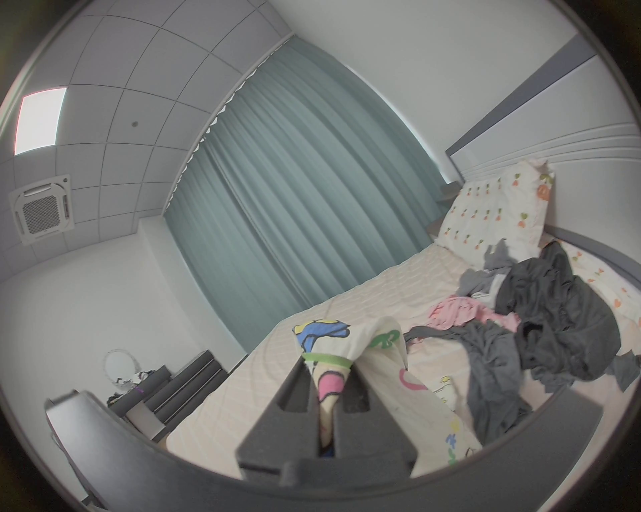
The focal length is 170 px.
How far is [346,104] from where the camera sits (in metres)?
1.191

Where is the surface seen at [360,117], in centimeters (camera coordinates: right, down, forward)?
(34.5, -117.4, 119.9)

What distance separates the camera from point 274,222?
5.574 feet

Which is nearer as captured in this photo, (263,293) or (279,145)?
(279,145)

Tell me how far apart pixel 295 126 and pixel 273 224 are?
986 millimetres

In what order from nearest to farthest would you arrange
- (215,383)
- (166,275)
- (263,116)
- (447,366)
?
1. (447,366)
2. (263,116)
3. (215,383)
4. (166,275)

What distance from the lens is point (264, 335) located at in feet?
7.208

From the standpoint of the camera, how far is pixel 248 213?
1766 millimetres

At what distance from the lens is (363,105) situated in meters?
1.151

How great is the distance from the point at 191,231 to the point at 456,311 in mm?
2961

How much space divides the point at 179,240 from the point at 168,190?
0.842 meters

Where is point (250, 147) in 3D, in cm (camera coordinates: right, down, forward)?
(-73.6, -115.3, 156.7)

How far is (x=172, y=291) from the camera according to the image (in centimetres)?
204.9

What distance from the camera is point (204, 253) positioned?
2.202 metres

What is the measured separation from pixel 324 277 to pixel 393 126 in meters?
1.491

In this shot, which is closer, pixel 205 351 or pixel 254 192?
pixel 254 192

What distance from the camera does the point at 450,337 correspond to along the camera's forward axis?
0.368 m

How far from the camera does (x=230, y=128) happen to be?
1.575m

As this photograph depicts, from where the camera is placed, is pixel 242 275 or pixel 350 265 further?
pixel 242 275

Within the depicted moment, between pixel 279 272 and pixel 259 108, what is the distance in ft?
5.876

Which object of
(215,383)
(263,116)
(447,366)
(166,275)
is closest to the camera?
(447,366)

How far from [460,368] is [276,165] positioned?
184.7 centimetres

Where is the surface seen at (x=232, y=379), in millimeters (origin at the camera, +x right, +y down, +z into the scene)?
(-617, 874, 979)
